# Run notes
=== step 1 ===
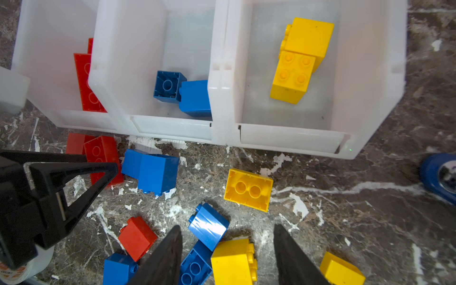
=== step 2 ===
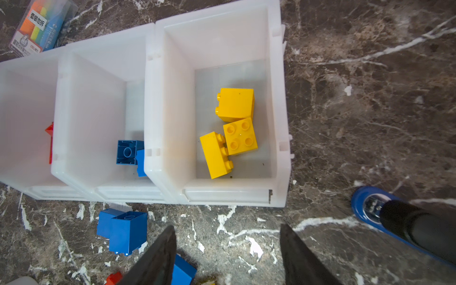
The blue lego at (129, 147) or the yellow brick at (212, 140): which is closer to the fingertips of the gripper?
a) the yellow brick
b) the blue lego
a
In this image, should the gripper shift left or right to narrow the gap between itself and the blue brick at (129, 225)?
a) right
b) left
b
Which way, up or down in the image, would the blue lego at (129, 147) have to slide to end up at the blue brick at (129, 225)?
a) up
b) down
b
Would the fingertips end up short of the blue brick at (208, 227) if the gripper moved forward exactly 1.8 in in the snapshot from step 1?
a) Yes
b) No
a
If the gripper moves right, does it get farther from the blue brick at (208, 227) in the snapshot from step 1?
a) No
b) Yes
b
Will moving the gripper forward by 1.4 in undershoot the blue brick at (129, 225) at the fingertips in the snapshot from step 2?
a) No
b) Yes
b
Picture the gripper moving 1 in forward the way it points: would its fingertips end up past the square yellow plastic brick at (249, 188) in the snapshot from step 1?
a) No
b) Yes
a
